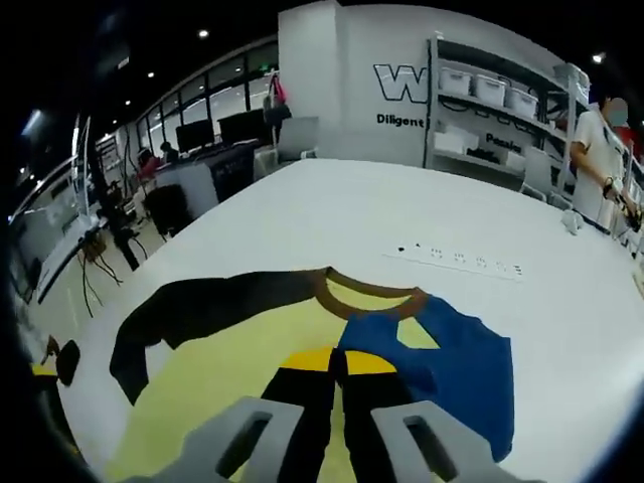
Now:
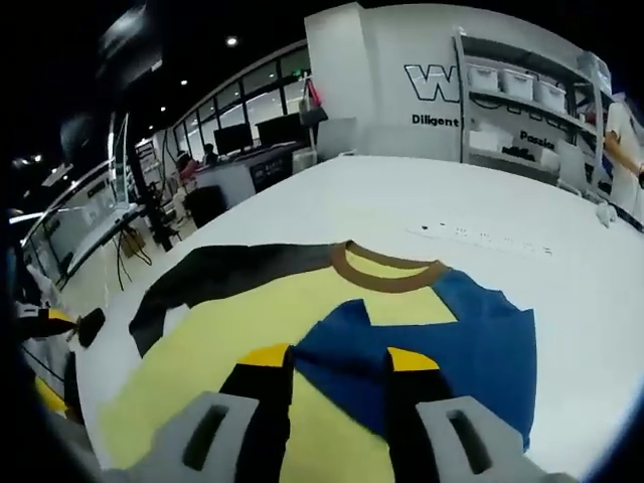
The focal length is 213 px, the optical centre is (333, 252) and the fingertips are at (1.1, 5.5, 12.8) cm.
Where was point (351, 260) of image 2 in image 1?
[333, 290]
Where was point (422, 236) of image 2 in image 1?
[398, 259]
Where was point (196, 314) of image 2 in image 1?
[180, 355]
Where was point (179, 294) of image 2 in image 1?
[157, 331]
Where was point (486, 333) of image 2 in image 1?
[467, 360]
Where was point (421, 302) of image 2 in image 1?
[405, 332]
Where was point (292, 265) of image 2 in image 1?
[273, 297]
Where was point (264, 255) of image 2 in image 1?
[242, 286]
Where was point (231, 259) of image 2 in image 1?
[209, 293]
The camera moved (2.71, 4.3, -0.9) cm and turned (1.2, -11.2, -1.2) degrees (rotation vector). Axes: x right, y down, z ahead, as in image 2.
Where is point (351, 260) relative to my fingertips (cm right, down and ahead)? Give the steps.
Same point in image 1: (333, 290)
Lens distortion: small
With the camera's turn undone = (333, 290) rotated by (-1.2, 11.2, 1.2) degrees = (374, 296)
Disparity in y = 296 - 260 = 36 px
Pixels from centre = 296 - 252 = 44 px
Depth = (focal length × move down - pixels from centre × move ahead) / disparity = (213 × 4.3 - 44 × (-0.9)) / 36 = (915.9 - (-39.6)) / 36 = 955.5 / 36 = 26.5 cm
Right of the camera = (x - centre x) × depth / focal length = (351 - 333) × 26.5 / 213 = 2.2 cm
Down from the camera = (y - centre y) × depth / focal length = (260 - 252) × 26.5 / 213 = 1.0 cm
From the fingertips = (right, down, depth) - fingertips = (2.2, 1.0, 26.5) - (1.1, 5.5, 12.8) = (1.1, -4.5, 13.7) cm
Would closing now pinch that exact spot? no
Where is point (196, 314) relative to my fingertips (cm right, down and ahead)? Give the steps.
Same point in image 1: (180, 355)
Lens distortion: too large to triangulate
Depth by eye ≈ 20.5 cm
Right of the camera ≈ -16.1 cm
Down from the camera ≈ 7.3 cm
From the fingertips = (right, down, depth) - fingertips = (-16.1, 7.3, 20.5) - (1.1, 5.5, 12.8) = (-17.2, 1.8, 7.7) cm
Would closing now pinch that exact spot? no
